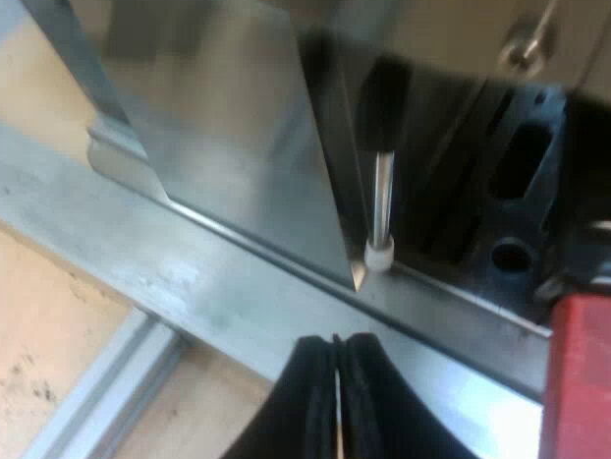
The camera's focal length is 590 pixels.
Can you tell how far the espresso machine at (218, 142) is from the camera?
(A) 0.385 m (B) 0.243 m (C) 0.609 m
(B)
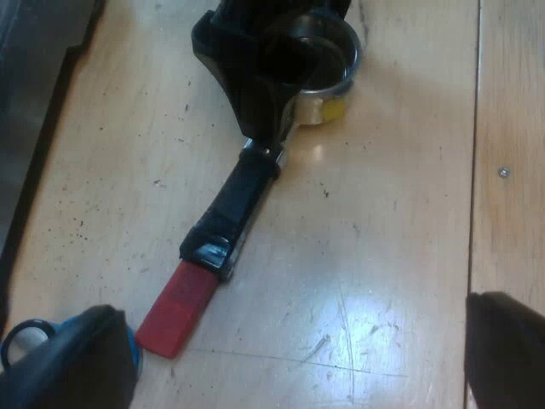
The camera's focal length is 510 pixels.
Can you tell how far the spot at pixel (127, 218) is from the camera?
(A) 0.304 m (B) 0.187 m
(A)
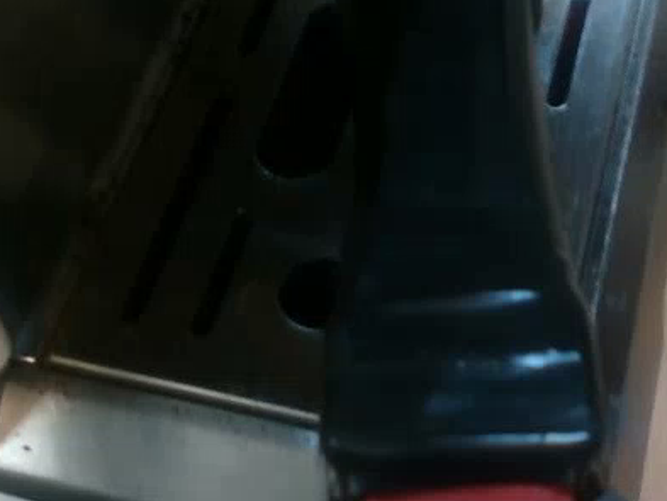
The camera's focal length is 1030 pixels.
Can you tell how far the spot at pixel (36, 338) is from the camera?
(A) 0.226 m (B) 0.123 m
(A)
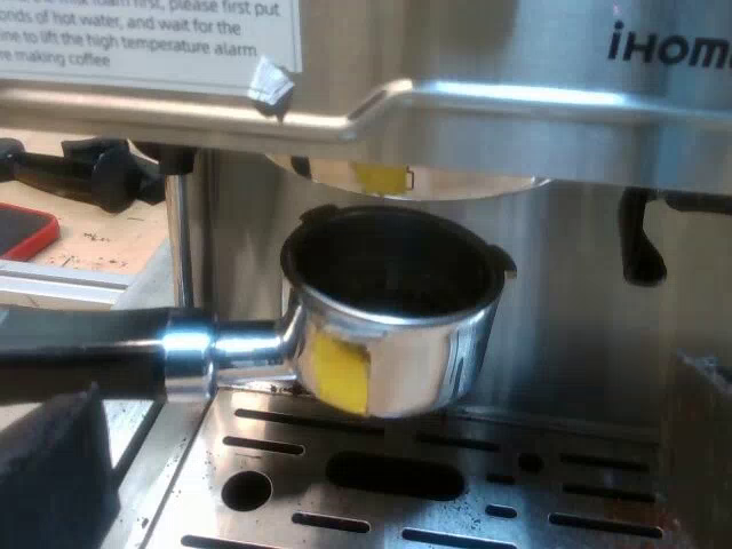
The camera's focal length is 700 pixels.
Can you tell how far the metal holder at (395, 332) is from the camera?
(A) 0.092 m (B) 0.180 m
(B)
